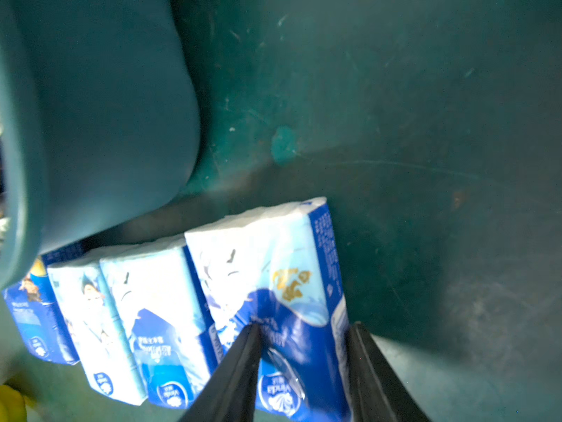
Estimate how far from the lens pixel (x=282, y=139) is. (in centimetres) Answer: 9.5 cm, roughly.
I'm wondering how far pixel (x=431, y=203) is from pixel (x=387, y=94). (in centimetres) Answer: About 3.8 cm apart.
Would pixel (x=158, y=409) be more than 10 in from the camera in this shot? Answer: No
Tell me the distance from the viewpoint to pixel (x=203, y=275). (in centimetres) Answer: The camera is 9.1 cm from pixel (x=203, y=275).
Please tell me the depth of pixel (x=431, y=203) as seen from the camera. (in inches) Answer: Depth: 3.1 in.
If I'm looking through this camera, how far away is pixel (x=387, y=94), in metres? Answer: I'd say 0.078 m.
